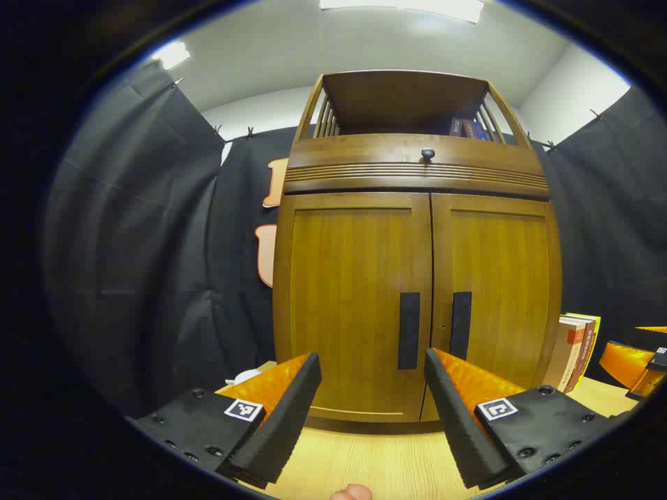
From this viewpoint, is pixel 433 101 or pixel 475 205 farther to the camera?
pixel 433 101

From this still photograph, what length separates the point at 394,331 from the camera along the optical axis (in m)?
0.32

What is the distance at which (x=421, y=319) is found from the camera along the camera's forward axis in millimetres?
307

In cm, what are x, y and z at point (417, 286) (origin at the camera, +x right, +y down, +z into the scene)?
(12.6, 6.4, 31.6)

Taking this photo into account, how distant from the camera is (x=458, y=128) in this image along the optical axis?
507 mm

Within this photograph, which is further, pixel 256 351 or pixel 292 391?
pixel 256 351

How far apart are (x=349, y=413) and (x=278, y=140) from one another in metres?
1.38

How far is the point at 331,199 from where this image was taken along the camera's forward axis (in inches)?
14.33

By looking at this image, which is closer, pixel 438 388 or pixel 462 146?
pixel 438 388

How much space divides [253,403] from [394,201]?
34.3 cm

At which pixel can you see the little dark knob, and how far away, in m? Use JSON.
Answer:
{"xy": [427, 153], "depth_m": 0.330}

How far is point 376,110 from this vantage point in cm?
69.9

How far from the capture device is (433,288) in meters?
0.31

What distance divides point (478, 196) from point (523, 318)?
10.53 inches

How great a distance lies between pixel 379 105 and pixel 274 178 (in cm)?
65.1

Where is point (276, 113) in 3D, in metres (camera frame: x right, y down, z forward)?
(-0.440, -1.043, 1.216)

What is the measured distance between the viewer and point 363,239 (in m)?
0.34

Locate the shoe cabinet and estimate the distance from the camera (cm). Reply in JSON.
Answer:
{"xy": [415, 278], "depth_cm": 31.8}

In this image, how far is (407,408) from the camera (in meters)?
0.29
